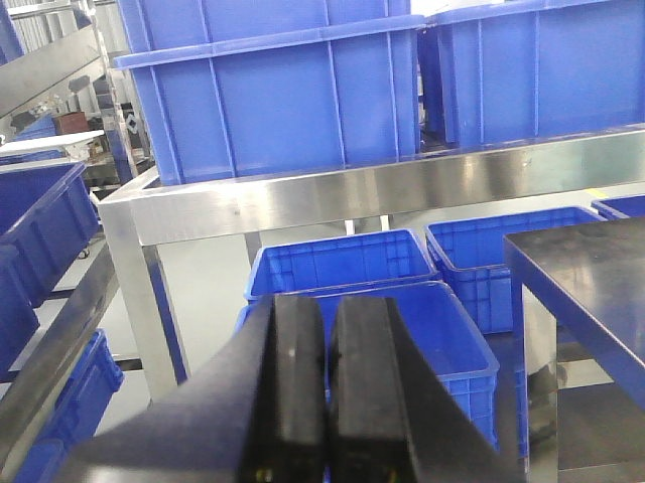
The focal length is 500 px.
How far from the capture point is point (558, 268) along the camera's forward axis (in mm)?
481

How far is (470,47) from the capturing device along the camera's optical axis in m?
0.57

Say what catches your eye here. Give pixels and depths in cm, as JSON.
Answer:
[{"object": "low blue crate", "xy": [444, 331], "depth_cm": 102.7}]

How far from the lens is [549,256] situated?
1.667 ft

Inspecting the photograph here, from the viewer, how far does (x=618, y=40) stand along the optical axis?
1.901 ft

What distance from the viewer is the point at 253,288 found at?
3.636ft

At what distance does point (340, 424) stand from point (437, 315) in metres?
1.02

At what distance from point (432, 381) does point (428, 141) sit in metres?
0.60

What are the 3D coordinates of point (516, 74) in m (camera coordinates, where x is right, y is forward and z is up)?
(0.239, 0.586, 0.169)

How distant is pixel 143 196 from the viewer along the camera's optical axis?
21.81 inches

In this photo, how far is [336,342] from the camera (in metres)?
0.10

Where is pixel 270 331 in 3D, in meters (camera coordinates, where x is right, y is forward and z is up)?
(-0.008, 0.101, -0.023)

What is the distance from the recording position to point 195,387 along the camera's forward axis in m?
0.08

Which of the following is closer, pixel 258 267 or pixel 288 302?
pixel 288 302

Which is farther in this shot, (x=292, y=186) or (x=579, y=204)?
(x=579, y=204)

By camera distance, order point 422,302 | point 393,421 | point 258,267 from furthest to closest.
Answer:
point 258,267 > point 422,302 > point 393,421

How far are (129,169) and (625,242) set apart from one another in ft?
3.46

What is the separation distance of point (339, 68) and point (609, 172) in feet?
1.04
